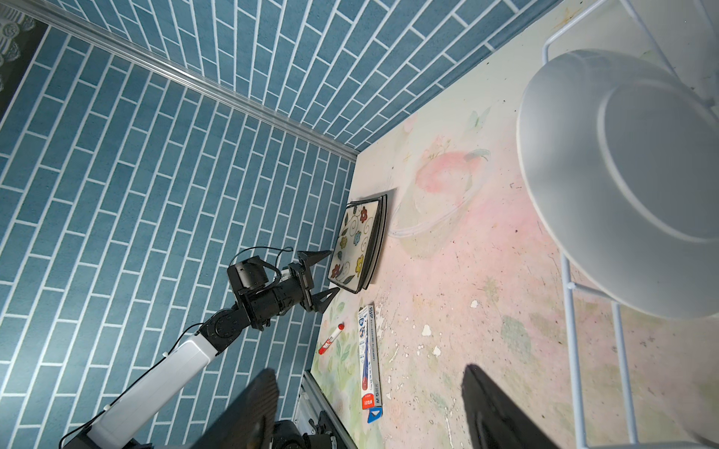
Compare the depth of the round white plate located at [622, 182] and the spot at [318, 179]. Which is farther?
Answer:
The spot at [318, 179]
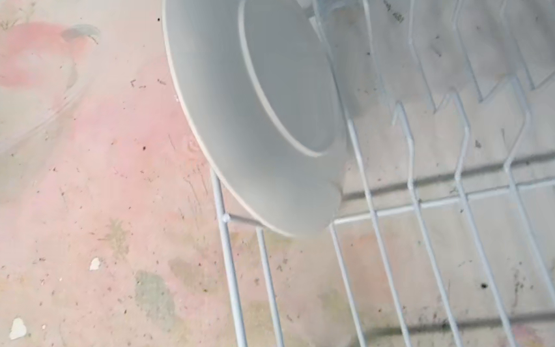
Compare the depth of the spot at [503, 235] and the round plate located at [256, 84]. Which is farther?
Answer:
The spot at [503, 235]
